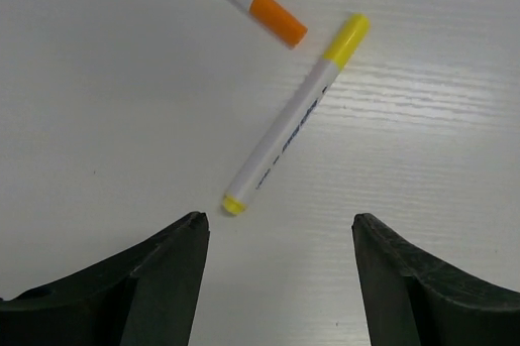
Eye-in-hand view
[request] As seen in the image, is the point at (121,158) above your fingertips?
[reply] Yes
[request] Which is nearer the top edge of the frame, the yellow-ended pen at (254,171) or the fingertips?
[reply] The yellow-ended pen at (254,171)
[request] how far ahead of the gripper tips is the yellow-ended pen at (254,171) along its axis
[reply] 4.6cm
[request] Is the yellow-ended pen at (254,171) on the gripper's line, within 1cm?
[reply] No
